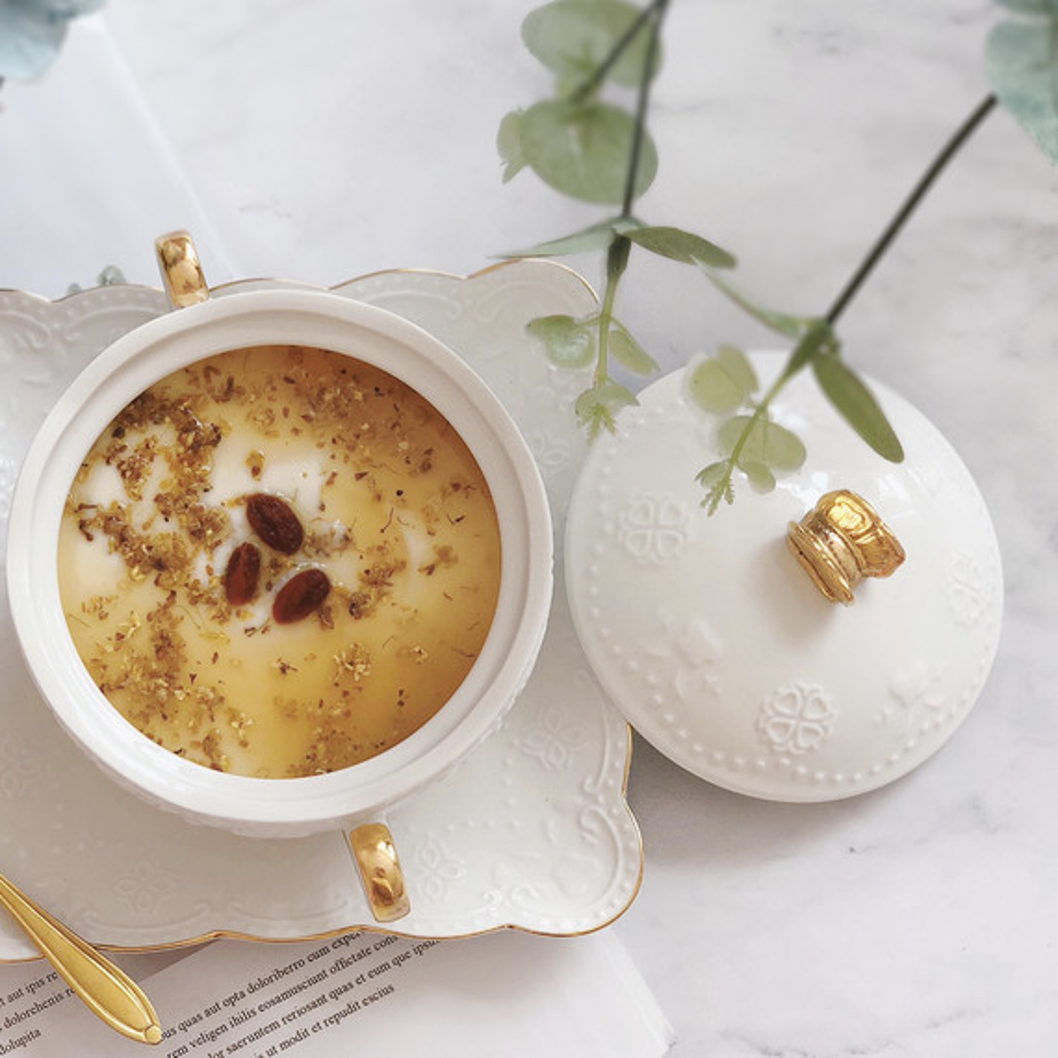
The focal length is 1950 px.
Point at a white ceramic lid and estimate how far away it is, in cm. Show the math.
Location: (760, 607)
Opposite edges: (570, 515), (982, 682)
Size in the image = √((982 - 570)² + (682 - 515)²) = 445 px
Physical size ≈ 10.2 cm
Distance from the camera = focal length × physical size / size in the image = 1950 × 10.2 / 445 = 44.7 cm
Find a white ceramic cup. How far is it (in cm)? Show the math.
Location: (197, 346)
Opposite edges: (257, 294), (305, 832)
Size in the image = √((305 - 257)² + (832 - 294)²) = 540 px
Physical size ≈ 11.6 cm
Distance from the camera = focal length × physical size / size in the image = 1950 × 11.6 / 540 = 41.9 cm
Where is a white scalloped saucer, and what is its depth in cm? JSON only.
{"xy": [199, 875], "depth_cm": 44.5}
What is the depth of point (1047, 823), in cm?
47.7
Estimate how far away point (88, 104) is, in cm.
47.4
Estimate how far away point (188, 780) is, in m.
0.418
